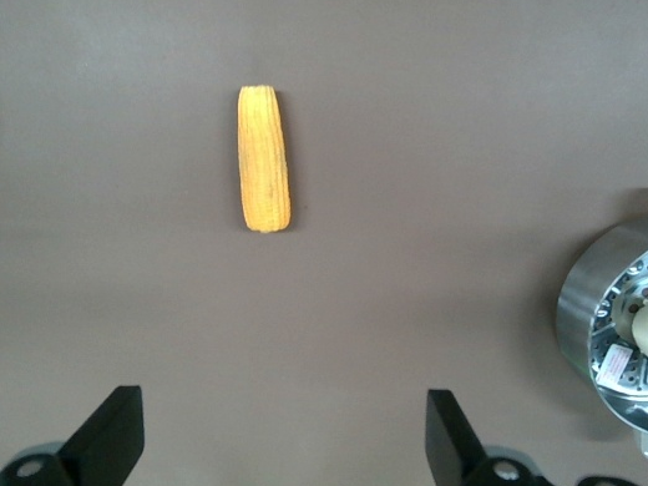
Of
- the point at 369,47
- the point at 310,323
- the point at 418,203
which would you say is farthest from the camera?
the point at 310,323

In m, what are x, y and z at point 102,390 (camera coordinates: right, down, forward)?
(-0.281, 0.188, 0.614)

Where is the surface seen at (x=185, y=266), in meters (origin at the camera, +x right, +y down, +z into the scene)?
(-0.165, 0.027, 0.572)

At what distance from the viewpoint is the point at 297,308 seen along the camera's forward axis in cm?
58.4

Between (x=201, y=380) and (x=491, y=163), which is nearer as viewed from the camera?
(x=491, y=163)

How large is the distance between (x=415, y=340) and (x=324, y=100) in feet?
1.000

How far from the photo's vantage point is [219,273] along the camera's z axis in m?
0.574

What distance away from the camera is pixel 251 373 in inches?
23.84

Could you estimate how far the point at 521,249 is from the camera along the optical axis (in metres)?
0.563

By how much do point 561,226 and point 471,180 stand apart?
12.0 cm

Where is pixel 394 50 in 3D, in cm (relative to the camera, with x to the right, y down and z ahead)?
(7.6, -20.7, 50.9)

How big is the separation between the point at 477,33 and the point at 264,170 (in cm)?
27.0

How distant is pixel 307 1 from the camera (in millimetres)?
498

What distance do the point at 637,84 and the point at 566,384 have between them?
0.362m

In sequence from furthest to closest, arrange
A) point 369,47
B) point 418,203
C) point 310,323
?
point 310,323, point 418,203, point 369,47

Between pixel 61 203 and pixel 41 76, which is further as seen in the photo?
pixel 61 203

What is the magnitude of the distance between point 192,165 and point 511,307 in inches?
16.14

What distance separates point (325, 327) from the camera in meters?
0.589

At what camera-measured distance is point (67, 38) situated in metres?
0.510

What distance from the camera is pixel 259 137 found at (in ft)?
1.602

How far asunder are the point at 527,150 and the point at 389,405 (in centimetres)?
35.0

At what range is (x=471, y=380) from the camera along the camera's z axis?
23.82 inches

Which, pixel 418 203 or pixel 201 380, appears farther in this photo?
pixel 201 380
